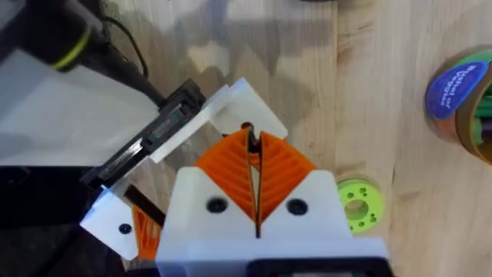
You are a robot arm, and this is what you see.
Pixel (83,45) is 0.282 m above the table.
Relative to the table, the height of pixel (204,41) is 0.000 m.
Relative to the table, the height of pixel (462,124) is 0.085 m.
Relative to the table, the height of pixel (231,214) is 0.284 m.
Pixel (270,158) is 0.244 m above the table.
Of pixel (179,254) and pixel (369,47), pixel (369,47) is lower.
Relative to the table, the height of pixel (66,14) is 0.285 m.
